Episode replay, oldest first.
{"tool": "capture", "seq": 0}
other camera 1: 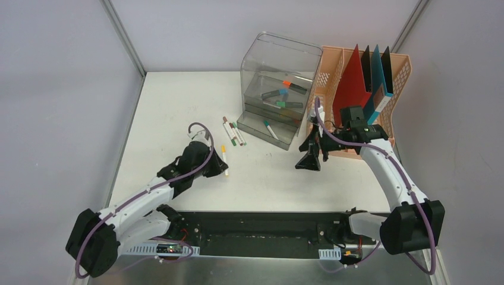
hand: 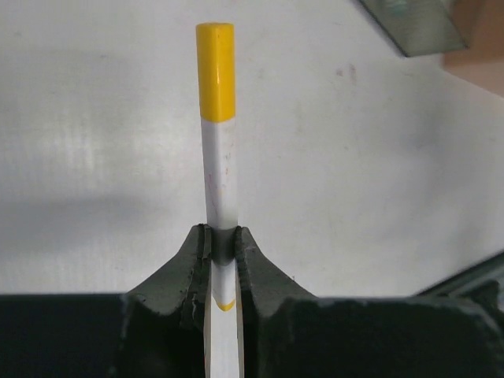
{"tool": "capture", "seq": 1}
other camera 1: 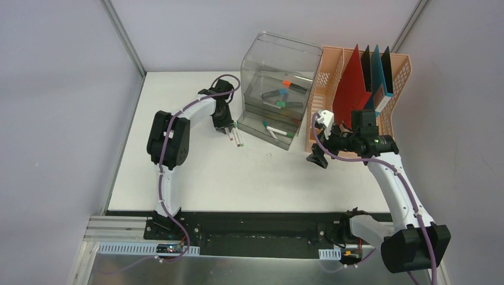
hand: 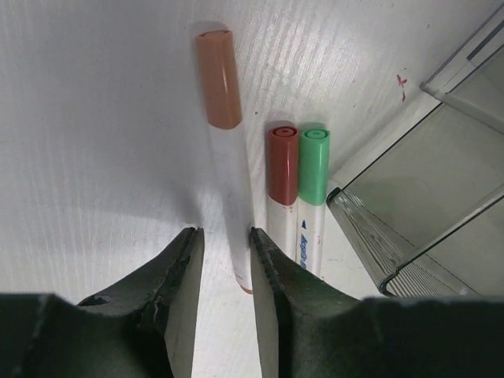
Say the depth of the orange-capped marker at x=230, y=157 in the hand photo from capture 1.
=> 13.8 centimetres
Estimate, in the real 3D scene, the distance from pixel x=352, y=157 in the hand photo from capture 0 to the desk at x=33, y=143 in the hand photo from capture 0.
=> 23.9 centimetres
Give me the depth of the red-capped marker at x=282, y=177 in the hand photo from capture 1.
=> 13.8 centimetres
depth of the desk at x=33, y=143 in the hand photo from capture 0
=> 16.0 centimetres
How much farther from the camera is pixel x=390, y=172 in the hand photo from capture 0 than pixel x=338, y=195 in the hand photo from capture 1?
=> 18.8 centimetres
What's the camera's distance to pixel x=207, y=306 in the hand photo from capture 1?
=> 18.9 centimetres
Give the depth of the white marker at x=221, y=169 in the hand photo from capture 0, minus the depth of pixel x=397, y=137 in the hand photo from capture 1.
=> -2.6 centimetres
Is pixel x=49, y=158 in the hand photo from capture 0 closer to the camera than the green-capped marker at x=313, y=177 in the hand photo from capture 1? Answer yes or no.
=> no
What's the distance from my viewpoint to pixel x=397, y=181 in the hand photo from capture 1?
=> 13.2 centimetres
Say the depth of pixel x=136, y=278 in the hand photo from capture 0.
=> 20.1 centimetres
